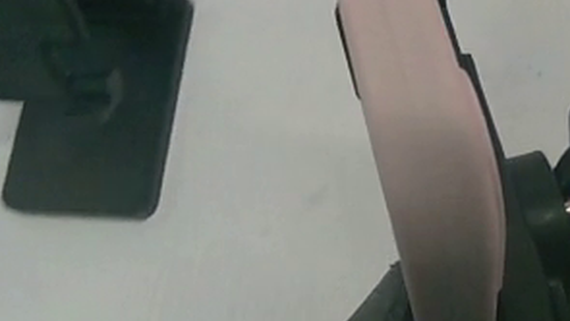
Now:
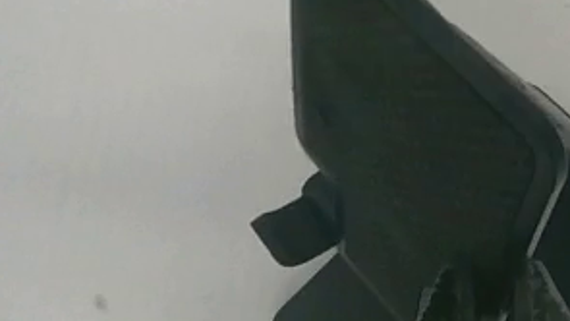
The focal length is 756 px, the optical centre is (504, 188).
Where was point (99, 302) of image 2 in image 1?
out of view
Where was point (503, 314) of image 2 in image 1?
on the gripper
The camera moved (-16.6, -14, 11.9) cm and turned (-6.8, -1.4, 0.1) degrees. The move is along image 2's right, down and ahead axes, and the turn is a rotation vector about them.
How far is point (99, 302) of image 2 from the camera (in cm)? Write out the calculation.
Match in image 1: out of view, so can't triangulate
Depth ≈ 24.2 cm
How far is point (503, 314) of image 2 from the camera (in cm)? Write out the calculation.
Match in image 1: it moves with the camera, so can't triangulate
Depth ≈ 13.5 cm
